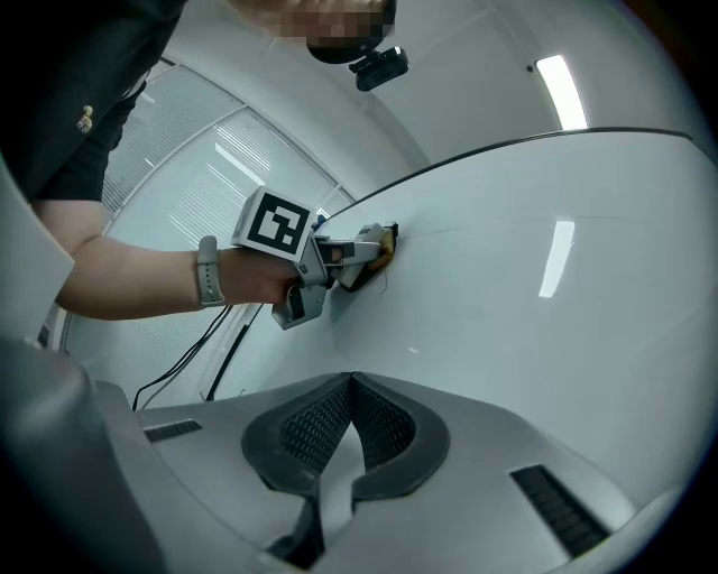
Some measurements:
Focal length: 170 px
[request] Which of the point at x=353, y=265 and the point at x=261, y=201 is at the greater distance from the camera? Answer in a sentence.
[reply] From the camera's viewpoint, the farther of the point at x=353, y=265 and the point at x=261, y=201 is the point at x=353, y=265.
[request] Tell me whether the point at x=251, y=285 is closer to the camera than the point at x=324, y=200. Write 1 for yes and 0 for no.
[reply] 1
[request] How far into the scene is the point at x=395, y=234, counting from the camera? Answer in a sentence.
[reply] In camera coordinates, the point at x=395, y=234 has a depth of 9 in.
